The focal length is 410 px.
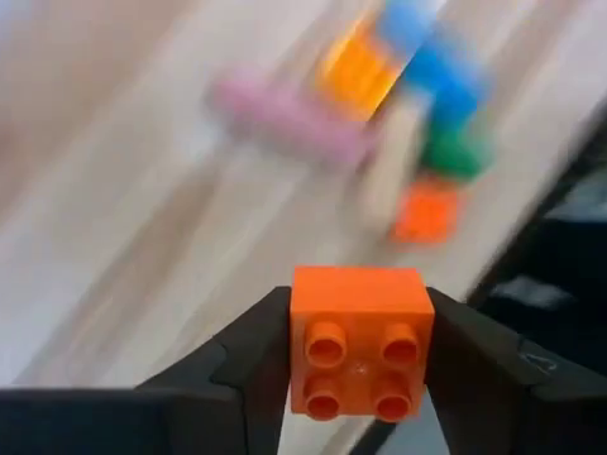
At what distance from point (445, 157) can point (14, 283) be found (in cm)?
21.1

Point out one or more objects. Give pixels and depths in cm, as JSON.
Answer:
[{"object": "orange cube block", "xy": [362, 343], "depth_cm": 8.6}, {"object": "pink bar", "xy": [290, 115], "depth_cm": 19.7}]

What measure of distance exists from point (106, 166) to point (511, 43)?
0.238 metres

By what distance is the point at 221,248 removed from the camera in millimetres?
210

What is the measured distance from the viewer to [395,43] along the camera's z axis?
0.202 m

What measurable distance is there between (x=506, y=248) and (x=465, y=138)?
0.331ft

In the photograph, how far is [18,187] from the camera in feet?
0.576

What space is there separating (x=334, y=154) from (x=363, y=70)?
4.2 cm

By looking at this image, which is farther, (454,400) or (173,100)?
(173,100)

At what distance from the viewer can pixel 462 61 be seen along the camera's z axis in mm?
236

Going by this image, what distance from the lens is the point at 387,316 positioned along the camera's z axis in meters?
0.085

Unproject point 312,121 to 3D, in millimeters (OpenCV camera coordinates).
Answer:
(5, -51, 197)

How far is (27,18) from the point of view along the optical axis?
0.542ft

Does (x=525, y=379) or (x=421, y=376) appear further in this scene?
(x=421, y=376)

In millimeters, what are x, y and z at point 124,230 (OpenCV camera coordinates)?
(-83, 2, 193)

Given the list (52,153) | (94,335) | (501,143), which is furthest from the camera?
(501,143)

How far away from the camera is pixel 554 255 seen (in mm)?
289

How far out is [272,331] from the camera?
78 millimetres
